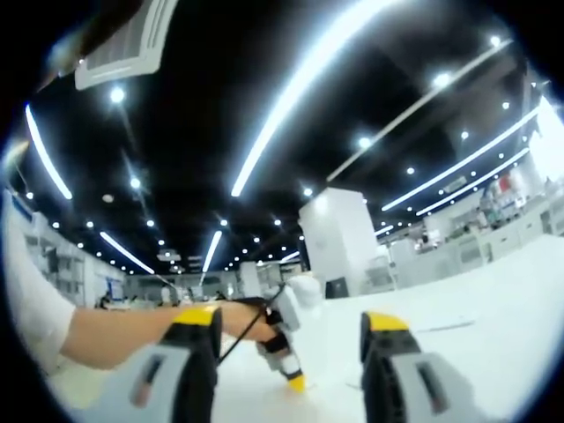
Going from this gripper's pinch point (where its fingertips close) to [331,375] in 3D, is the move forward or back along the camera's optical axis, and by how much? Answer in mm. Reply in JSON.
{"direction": "forward", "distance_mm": 119}

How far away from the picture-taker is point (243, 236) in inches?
194.33

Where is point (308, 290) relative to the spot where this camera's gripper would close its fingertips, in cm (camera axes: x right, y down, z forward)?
(1.6, 3.5, 12.6)

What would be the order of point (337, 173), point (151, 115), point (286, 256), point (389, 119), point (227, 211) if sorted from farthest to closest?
point (286, 256) > point (227, 211) > point (337, 173) > point (389, 119) > point (151, 115)

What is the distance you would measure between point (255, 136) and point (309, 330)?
7.579ft

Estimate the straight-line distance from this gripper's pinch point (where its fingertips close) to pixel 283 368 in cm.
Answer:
16.3

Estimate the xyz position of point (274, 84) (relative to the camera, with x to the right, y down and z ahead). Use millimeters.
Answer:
(-162, -1548, 1559)

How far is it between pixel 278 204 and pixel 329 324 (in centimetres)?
340.4

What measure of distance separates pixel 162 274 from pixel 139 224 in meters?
2.133

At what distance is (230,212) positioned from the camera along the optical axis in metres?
3.744

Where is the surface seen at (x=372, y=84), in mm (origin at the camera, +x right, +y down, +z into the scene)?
(1055, -1827, 1658)

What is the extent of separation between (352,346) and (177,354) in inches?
16.98

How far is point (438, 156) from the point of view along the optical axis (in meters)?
3.034

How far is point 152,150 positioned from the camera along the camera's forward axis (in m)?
1.836

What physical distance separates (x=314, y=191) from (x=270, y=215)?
115.1cm

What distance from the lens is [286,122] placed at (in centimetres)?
212.5

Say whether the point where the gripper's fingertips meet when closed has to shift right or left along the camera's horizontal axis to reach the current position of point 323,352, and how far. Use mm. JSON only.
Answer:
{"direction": "right", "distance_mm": 71}

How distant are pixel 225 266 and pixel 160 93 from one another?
182.74 inches

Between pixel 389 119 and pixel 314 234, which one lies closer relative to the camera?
pixel 389 119

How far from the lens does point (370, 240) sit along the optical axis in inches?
127.44

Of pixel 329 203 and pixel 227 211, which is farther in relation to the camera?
pixel 227 211

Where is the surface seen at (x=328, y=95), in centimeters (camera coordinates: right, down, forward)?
(47.4, -161.3, 181.6)

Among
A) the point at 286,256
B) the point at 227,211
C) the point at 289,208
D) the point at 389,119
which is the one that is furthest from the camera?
the point at 286,256

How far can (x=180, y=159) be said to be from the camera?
7.164 ft

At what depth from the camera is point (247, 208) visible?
3756mm

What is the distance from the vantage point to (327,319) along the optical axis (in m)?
0.724

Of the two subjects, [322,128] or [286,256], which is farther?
[286,256]
